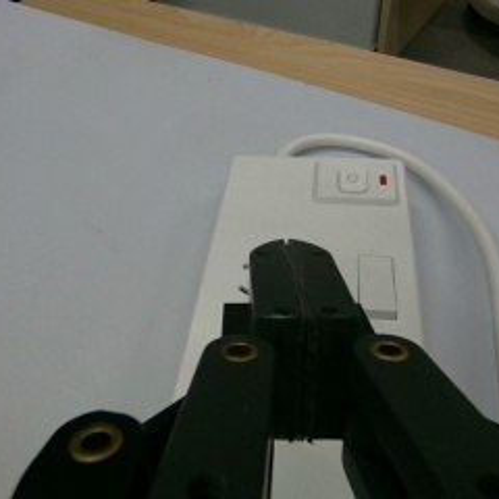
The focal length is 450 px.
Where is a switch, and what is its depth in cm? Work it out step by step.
Pixel: (377, 285)
Opposite edges: (358, 287), (394, 287)
Span in pixels = 394 − 358 = 36 px
Actual span ≈ 1.3 cm
Depth = focal length × actual span ÷ span in pixels = 450 × 1.3 ÷ 36 = 16.2 cm
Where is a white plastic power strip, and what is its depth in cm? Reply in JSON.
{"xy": [327, 202], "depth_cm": 20.6}
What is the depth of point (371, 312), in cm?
16.8
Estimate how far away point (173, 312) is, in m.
0.207
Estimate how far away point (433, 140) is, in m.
0.266
